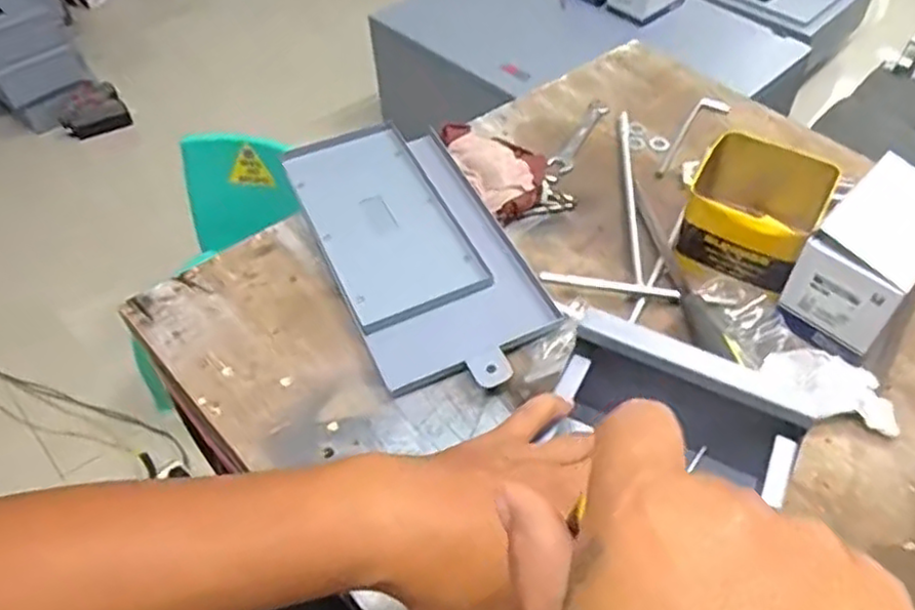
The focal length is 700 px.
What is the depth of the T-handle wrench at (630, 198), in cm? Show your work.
Edge pixels: (624, 111), (624, 296)
Real size across the line of sight: about 19.1 cm
Size in pixels = 296 - 111 = 185 px
Depth = focal length * real size / size in pixels = 700 * 19.1 / 185 = 72.3 cm
